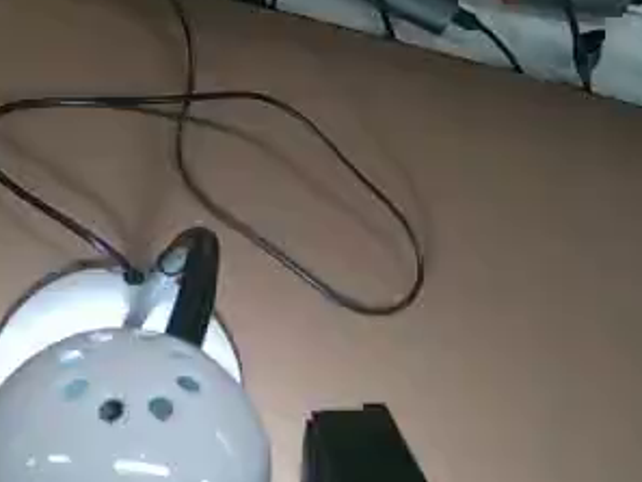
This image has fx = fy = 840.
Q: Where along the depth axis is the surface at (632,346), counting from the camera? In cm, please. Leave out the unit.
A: 57.4
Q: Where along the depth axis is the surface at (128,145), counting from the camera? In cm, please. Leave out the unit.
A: 50.6
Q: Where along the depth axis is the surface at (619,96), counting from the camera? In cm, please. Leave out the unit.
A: 65.7
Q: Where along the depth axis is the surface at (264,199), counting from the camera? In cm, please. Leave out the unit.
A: 52.4
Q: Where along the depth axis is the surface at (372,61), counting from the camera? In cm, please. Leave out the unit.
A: 58.8
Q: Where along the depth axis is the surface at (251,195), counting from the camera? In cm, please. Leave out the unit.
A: 52.2
